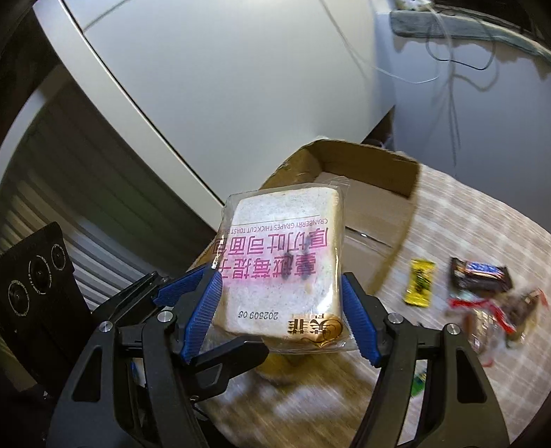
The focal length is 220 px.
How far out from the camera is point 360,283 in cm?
21.2

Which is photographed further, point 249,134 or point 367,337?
point 249,134

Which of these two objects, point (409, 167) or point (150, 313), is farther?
point (409, 167)

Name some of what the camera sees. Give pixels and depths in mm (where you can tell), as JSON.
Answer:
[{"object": "open cardboard box", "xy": [374, 180], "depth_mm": 266}, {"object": "dark chocolate bar", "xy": [482, 278]}, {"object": "yellow candy wrapper", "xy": [420, 283], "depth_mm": 178}, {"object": "white curved wall panel", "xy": [224, 85], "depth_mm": 259}, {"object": "checked tablecloth", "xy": [480, 222]}]

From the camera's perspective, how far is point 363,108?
1.545 feet

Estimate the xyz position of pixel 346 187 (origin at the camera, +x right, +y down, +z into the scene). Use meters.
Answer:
(0.102, -0.051, 0.294)

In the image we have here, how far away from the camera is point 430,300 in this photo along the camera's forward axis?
0.554 ft

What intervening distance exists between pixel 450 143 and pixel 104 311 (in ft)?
2.789

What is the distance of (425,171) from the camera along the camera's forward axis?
24.8 cm

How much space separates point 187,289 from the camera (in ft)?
0.450

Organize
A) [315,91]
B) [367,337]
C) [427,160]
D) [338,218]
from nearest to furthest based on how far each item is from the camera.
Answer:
[367,337] < [338,218] < [315,91] < [427,160]

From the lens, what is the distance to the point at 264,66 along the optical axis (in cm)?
27.9

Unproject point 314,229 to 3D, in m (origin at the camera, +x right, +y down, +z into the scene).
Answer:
(0.022, 0.003, 0.122)

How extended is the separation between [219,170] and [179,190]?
0.071 m

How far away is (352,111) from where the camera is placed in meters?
0.450

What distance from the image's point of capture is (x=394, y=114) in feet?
1.971

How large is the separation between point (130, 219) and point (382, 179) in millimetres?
460

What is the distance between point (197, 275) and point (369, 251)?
0.183m
